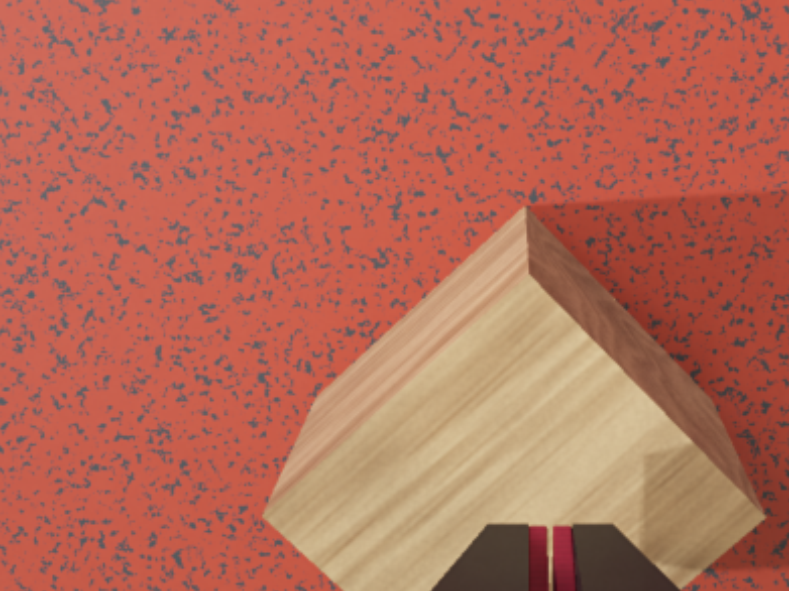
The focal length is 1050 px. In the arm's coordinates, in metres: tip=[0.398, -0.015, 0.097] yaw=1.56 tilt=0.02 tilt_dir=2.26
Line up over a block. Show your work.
Block: pixel (507, 434)
Going straight down, the gripper lands at: (545, 514)
Offset right in the image ~ -0.005 m
Offset up in the image ~ 0.012 m
Image right, in the arm's axes = (cos(yaw), sin(yaw)) = (cos(1.56), sin(1.56)) = (0.011, 1.000)
Image up, in the arm's axes = (-sin(yaw), cos(yaw)) = (-1.000, 0.011)
Move = offset right * image right + offset up * image up = -0.005 * (0.011, 1.000) + 0.012 * (-1.000, 0.011) = (-0.012, -0.005) m
Goal = tip + move = (0.398, -0.015) + (-0.012, -0.005) = (0.386, -0.020) m
Distance to move = sqrt((-0.012)**2 + (-0.005)**2) = 0.013 m
Lined up before the move (within 0.02 m)? 0.013 < 0.02, so yes
